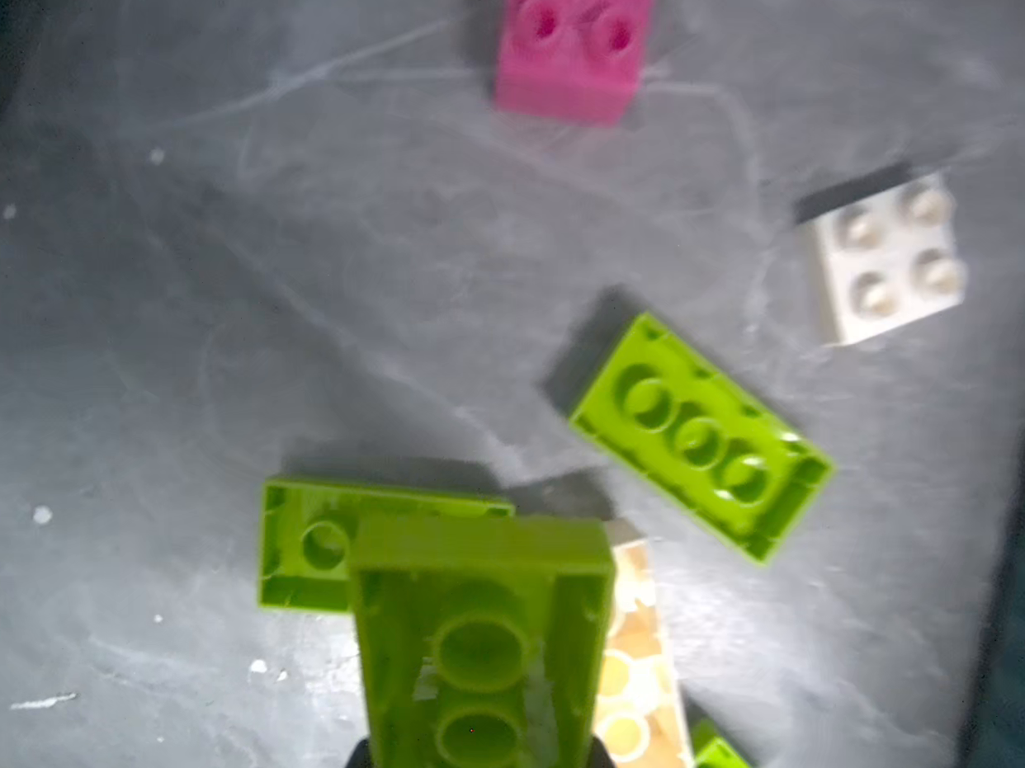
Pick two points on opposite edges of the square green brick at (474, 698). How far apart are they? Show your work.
Physical size ~ 2.9 cm
Edges: (366, 696), (592, 702)
Size in pixels = sqrt((592 - 366)**2 + (702 - 696)**2) = 226 px
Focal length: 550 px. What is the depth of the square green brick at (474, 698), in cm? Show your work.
Distance from the camera = focal length * physical size / size in pixels = 550 * 2.9 / 226 = 7.1 cm
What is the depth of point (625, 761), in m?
0.144
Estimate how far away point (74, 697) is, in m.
0.158
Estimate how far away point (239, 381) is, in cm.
14.7
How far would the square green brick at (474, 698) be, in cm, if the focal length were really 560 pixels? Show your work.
Distance from the camera = focal length * physical size / size in pixels = 560 * 2.9 / 226 = 7.2 cm
